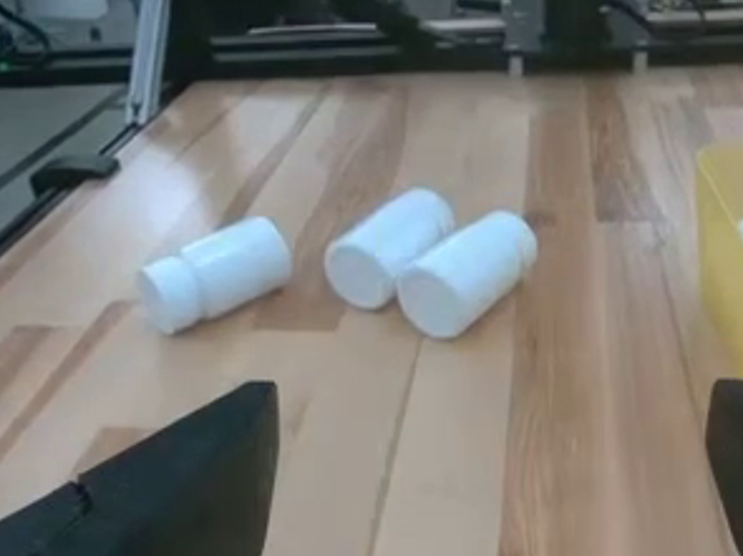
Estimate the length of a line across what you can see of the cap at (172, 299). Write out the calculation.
Real span ~ 3.6 cm
Edges: (159, 259), (182, 328)
Apparent span = sqrt((182 - 159)**2 + (328 - 259)**2) = 73 px
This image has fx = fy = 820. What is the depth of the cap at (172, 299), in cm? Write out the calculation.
Distance from the camera = focal length * real span / apparent span = 820 * 3.6 / 73 = 40.4 cm
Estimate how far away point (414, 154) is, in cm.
58.5
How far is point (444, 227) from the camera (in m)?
0.427
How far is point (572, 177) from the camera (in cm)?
53.8
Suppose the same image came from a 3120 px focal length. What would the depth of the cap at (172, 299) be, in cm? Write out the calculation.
Distance from the camera = focal length * real span / apparent span = 3120 * 3.6 / 73 = 153.9 cm
